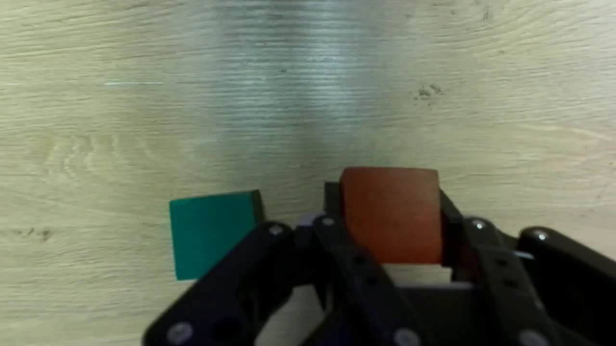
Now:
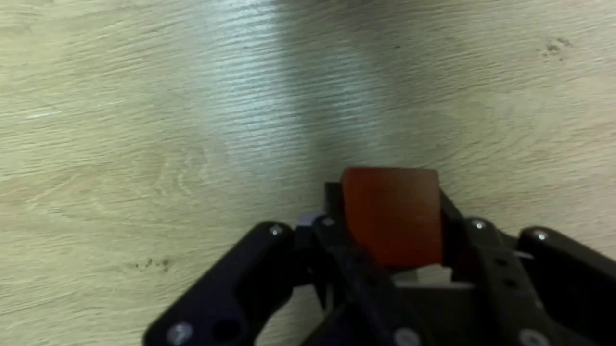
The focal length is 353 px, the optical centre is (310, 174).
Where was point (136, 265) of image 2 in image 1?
[20, 232]
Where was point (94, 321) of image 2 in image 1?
out of view
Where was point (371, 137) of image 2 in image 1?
[245, 149]
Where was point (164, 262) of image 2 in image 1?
[44, 233]
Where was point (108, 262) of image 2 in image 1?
out of view
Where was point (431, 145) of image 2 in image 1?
[297, 165]
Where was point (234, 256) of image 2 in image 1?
on the gripper
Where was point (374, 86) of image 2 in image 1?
[256, 104]
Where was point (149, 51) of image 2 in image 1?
[53, 37]
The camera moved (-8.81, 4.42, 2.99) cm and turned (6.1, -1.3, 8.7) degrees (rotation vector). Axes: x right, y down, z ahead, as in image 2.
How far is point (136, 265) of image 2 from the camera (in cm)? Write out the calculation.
Same point in image 1: (20, 232)
Lens distortion: small
With the camera's turn undone = (20, 232) rotated by (-6.1, 1.3, -8.7) degrees = (40, 314)
Shift in x = 40 - 136 = -96 px
Pixels from centre = 40 - 310 = -270 px
Depth = (focal length * move right - pixels from centre * move ahead) / shift = (353 * (-8.81) - (-270) * 2.99) / (-96) = (-3109.93 - (-807.3)) / (-96) = -2302.63 / (-96) = 24.0 cm
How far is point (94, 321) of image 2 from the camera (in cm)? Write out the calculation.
Same point in image 1: out of view, so can't triangulate
Estimated depth ≈ 23.3 cm
